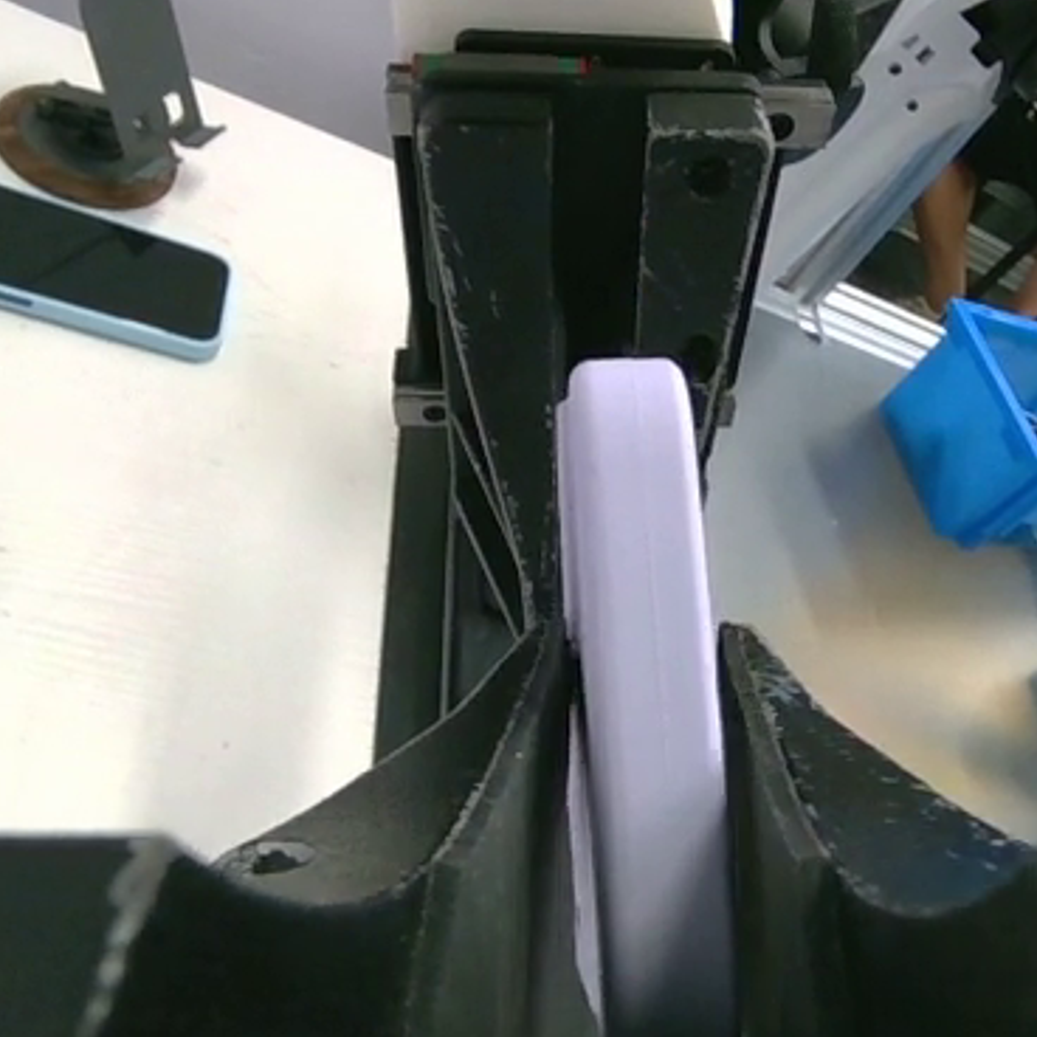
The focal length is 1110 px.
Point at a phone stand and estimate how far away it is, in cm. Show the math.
Pixel: (88, 147)
Opposite edges: (54, 193), (176, 21)
Span in pixels = sqrt((176 - 54)^2 + (193 - 21)^2) = 211 px
True span: about 10.9 cm
Depth = focal length * true span / span in pixels = 1110 * 10.9 / 211 = 57.3 cm
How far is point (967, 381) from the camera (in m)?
0.818
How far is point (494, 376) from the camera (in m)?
0.203
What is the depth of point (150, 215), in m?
0.605
